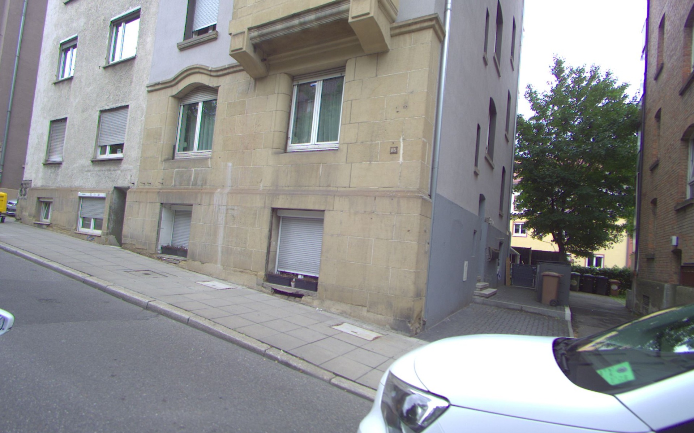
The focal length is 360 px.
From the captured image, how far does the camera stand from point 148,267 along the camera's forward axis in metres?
8.61

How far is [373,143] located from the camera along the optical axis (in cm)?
678

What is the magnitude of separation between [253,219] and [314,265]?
70.6 inches

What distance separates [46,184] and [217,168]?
982 cm

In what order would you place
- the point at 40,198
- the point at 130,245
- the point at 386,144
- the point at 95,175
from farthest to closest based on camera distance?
the point at 40,198 > the point at 95,175 > the point at 130,245 > the point at 386,144

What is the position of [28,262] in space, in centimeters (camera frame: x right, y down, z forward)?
(-715, 78, 796)

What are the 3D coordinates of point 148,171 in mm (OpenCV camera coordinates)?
(-5939, -1562, 10553)

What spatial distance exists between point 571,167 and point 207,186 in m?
17.6

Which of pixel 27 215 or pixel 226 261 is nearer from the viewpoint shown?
pixel 226 261

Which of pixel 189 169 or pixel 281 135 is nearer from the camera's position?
pixel 281 135

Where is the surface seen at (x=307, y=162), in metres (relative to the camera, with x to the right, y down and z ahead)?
(-0.87, -1.29, 7.53)

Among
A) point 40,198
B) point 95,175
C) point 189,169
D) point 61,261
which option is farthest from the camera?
point 40,198

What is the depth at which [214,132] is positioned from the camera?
30.0 feet

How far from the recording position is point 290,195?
7599 mm

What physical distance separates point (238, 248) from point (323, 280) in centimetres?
247

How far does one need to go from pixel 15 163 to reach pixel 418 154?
22.4m

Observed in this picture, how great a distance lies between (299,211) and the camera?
7705 millimetres

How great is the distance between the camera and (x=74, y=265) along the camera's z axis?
7759 mm

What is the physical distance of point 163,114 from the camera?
1038cm

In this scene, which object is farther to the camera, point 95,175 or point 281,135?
point 95,175

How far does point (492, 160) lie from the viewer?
12.4 meters

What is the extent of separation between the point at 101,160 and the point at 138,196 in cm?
283

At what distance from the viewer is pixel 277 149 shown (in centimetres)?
805
